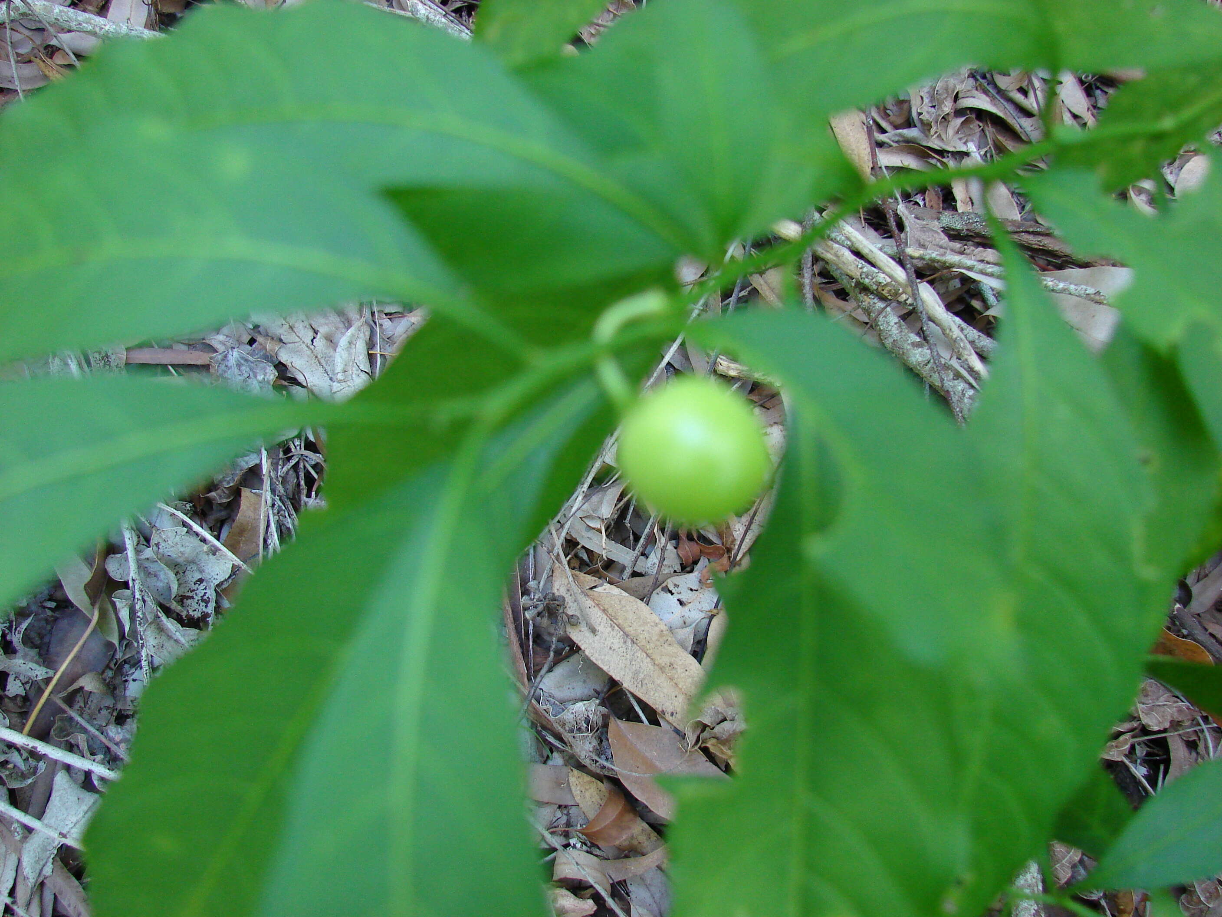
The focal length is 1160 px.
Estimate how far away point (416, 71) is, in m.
0.120
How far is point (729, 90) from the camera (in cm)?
11.7
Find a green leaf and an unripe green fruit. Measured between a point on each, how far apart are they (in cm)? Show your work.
Green leaf: pixel (1094, 816), depth ~ 17.3 cm
Unripe green fruit: pixel (693, 451), depth ~ 11.1 cm
Offset in the image plane ~ 8.4 cm
Depth offset = 17.3 - 11.1 = 6.2 cm
Total distance = sqrt(offset in the image plane**2 + depth offset**2) = sqrt(8.4**2 + 6.2**2) = 10.4 cm
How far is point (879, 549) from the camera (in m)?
0.104
